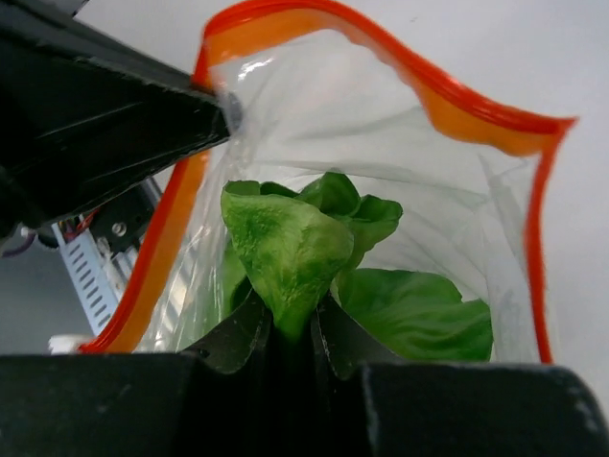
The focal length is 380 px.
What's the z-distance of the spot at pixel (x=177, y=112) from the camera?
13.4 centimetres.
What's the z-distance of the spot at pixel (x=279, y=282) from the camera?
9.4 centimetres.
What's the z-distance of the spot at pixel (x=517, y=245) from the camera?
25.0 centimetres.
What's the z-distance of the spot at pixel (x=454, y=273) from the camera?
25.9 centimetres.
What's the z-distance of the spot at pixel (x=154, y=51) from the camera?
41.2 centimetres.
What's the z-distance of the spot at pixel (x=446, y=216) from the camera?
26.8 centimetres.
